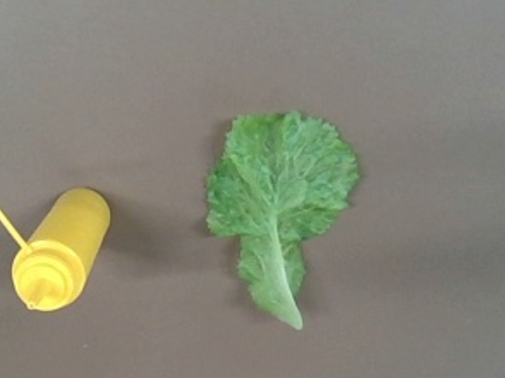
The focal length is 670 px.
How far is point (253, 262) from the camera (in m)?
0.542
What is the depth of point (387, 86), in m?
0.511
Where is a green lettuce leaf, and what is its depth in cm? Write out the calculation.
Position in the image: (280, 182)
Edges: (244, 280), (305, 118)
Span in pixels = √((305 - 244)² + (280 - 118)²) = 173 px
True span ≈ 13.9 cm
Depth = focal length × true span / span in pixels = 670 × 13.9 / 173 = 53.8 cm
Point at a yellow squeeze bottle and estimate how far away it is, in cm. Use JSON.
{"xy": [52, 265], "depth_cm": 41.2}
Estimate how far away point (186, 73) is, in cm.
51.6
